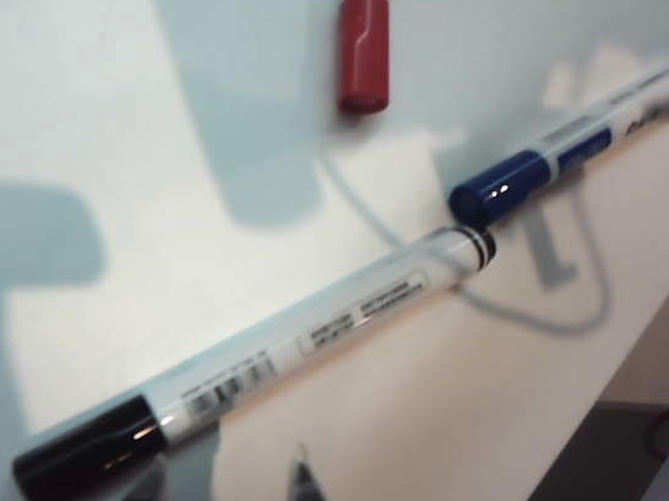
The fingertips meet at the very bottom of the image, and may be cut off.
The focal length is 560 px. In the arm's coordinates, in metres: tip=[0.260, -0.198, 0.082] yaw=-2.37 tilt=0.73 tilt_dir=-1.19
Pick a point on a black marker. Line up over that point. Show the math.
Black marker: at (249, 364)
Spot straight below the gripper: (187, 444)
Gap right in the image ~ 0.015 m
Gap up in the image ~ 0.019 m
Image right, in the arm's axes = (cos(yaw), sin(yaw)) = (cos(-2.37), sin(-2.37)) = (-0.717, -0.697)
Image up, in the arm's axes = (-sin(yaw), cos(yaw)) = (0.697, -0.717)
Move = gap right * image right + gap up * image up = 0.015 * (-0.717, -0.697) + 0.019 * (0.697, -0.717) = (0.002, -0.024) m
Target = tip + move = (0.260, -0.198) + (0.002, -0.024) = (0.262, -0.222) m
Length of the move = sqrt(0.002**2 + (-0.024)**2) = 0.024 m
Lined up before moving (within 0.02 m)? 0.024 >= 0.02, so no
